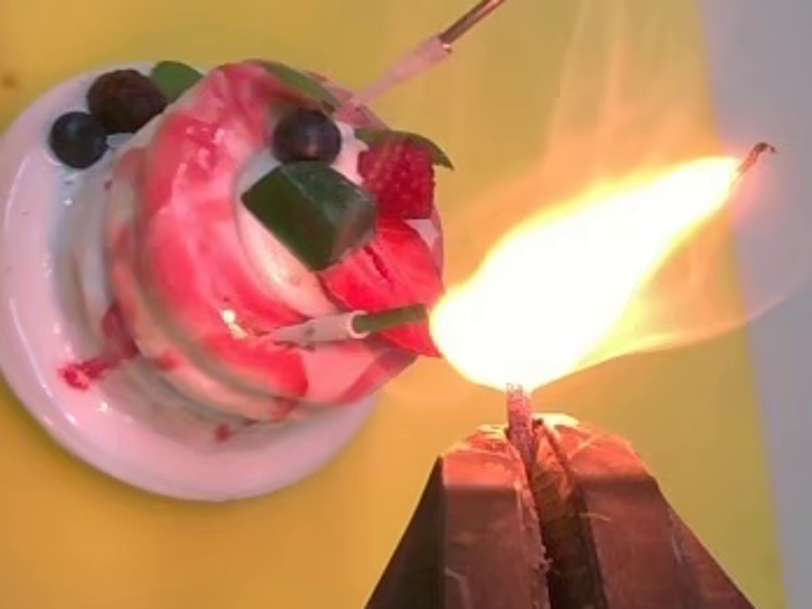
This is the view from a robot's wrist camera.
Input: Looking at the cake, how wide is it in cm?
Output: 8.7
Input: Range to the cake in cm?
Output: 19.0
